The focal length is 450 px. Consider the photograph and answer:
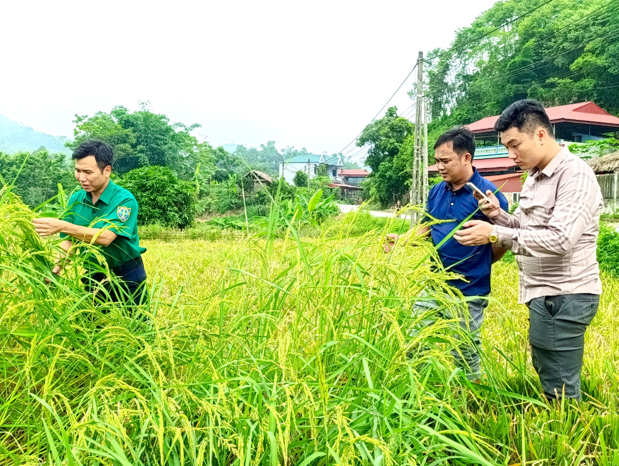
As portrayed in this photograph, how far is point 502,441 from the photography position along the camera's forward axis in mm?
1758

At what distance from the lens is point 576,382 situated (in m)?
2.05

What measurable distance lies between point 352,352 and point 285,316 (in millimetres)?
361

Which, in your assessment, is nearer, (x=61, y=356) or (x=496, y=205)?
(x=61, y=356)

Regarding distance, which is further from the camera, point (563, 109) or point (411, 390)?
point (563, 109)

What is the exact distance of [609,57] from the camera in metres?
37.3

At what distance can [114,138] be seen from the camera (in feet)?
170

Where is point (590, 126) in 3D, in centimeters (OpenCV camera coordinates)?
(2069, -783, 3303)

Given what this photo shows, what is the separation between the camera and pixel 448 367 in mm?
1478

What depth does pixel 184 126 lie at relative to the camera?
72812 mm

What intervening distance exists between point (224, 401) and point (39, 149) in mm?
51750

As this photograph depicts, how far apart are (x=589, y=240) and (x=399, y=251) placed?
2.94 ft

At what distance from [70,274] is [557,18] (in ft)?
189

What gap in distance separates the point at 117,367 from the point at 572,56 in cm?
5086

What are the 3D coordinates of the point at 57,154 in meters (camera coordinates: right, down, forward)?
(-19.87, -6.22, 35.44)

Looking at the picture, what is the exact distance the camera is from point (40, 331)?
1536 mm

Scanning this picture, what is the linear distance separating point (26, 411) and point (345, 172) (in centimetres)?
7006

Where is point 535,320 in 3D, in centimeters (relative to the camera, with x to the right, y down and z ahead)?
(106, 41, 210)

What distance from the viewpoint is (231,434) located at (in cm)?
135

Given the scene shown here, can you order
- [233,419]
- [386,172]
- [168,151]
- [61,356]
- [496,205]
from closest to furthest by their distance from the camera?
[233,419]
[61,356]
[496,205]
[386,172]
[168,151]

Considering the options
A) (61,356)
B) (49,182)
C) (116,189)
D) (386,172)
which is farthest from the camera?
(386,172)

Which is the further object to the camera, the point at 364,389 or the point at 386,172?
the point at 386,172

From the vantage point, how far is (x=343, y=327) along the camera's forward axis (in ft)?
5.51
